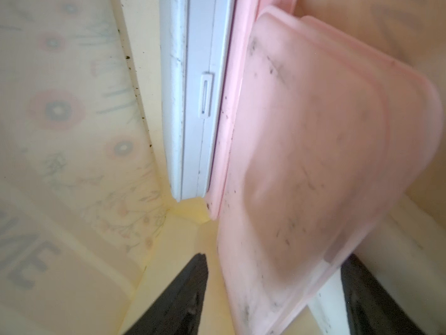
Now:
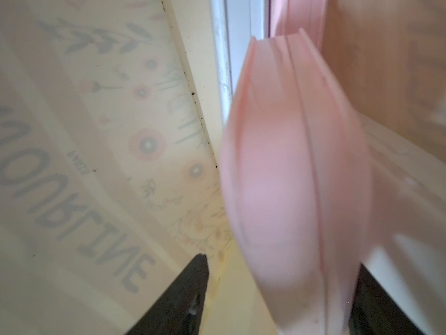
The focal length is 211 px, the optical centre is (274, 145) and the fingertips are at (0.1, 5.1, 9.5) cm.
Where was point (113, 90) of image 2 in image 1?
[6, 31]
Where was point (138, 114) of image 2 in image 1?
[44, 70]
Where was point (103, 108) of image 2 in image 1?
out of view
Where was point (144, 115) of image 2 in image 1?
[54, 72]
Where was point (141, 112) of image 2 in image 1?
[49, 67]
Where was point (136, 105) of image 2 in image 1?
[42, 58]
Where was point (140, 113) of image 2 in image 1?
[49, 69]
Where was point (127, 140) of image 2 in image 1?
[25, 101]
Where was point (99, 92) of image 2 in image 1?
out of view
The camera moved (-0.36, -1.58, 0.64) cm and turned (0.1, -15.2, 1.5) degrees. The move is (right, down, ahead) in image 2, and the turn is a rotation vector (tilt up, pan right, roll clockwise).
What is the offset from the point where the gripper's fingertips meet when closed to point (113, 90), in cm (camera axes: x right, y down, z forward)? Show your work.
In image 1: (6, 31)
Lens distortion: small, but non-square pixels can throw off triangulation
Depth by eye ≈ 16.3 cm
Right of the camera ≈ -12.4 cm
Down from the camera ≈ -4.0 cm
From the fingertips = (right, down, depth) − fingertips = (-12.4, -4.0, 16.3) − (0.1, 5.1, 9.5) = (-12.5, -9.1, 6.8) cm
Between the fingers? no
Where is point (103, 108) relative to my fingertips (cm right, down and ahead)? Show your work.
In image 1: out of view, so can't triangulate
Depth by eye ≈ 16.0 cm
Right of the camera ≈ -13.0 cm
Down from the camera ≈ -2.6 cm
From the fingertips = (right, down, depth) − fingertips = (-13.0, -2.6, 16.0) − (0.1, 5.1, 9.5) = (-13.1, -7.7, 6.5) cm
Between the fingers? no
